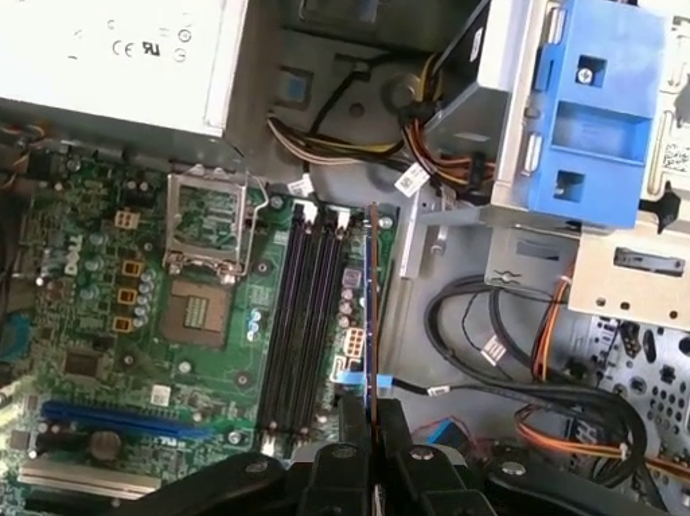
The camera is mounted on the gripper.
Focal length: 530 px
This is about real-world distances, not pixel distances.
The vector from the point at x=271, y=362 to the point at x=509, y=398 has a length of 6.5 inches.
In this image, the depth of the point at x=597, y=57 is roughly 7.7 inches.
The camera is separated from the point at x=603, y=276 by 8.2 inches.
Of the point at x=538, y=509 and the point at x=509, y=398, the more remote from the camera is the point at x=509, y=398.
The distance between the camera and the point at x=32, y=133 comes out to 10.8 inches.
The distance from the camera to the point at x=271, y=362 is 13.5 inches.
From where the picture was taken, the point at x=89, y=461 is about 13.5 inches away.
